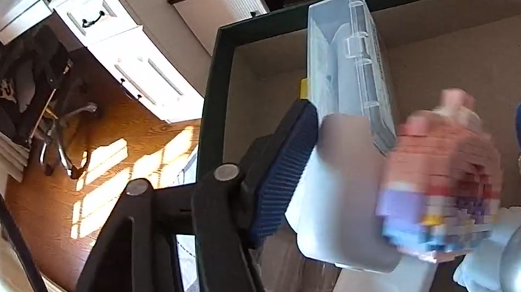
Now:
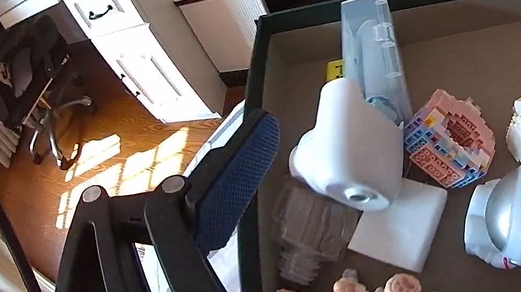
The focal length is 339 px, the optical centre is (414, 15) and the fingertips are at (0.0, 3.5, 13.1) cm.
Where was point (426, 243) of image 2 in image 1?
out of view
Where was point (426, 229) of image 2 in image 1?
[419, 287]
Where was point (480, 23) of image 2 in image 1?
[484, 17]
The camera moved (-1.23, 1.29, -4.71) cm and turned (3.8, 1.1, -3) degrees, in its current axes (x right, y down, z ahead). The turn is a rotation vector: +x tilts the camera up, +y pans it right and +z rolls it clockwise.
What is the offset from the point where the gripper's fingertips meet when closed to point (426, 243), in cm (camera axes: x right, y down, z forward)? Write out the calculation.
Match in image 1: out of view, so can't triangulate
Depth by eye ~ 14.3 cm
Right of the camera ~ 0.6 cm
Down from the camera ~ 11.5 cm
From the fingertips = (right, down, depth) - fingertips = (0.6, 11.5, 14.3) - (0.0, 3.5, 13.1) = (0.6, 8.0, 1.2) cm
If I closed now, would that point be between the fingertips? no
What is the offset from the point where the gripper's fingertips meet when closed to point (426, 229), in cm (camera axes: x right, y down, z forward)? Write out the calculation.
Match in image 1: (419, 287)
Lens distortion: too large to triangulate
Depth by eye ~ 14.8 cm
Right of the camera ~ 0.6 cm
Down from the camera ~ 11.0 cm
From the fingertips = (right, down, depth) - fingertips = (0.6, 11.0, 14.8) - (0.0, 3.5, 13.1) = (0.6, 7.5, 1.7) cm
If I closed now, would that point be between the fingertips? no
